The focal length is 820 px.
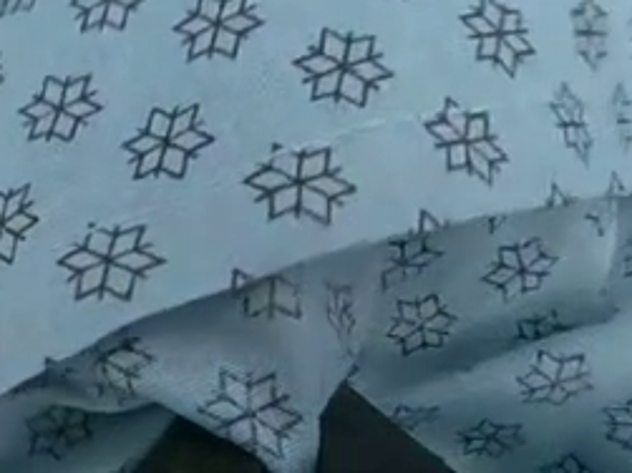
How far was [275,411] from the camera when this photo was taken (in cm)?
8.3

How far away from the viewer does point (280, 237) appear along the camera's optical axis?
84mm

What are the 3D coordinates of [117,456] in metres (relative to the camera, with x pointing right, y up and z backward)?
(-0.022, -0.024, -0.086)

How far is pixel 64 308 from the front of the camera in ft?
0.265

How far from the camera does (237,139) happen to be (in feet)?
0.289

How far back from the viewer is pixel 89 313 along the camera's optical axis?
0.080m

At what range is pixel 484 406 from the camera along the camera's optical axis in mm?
120

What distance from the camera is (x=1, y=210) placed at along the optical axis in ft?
0.285

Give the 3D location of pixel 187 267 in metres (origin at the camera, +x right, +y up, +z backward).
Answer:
(-0.013, -0.003, -0.082)

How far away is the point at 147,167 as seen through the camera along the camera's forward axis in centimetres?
8.7

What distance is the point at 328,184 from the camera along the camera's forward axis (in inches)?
3.45

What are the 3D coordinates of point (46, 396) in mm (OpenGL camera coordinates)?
(-28, -17, -83)
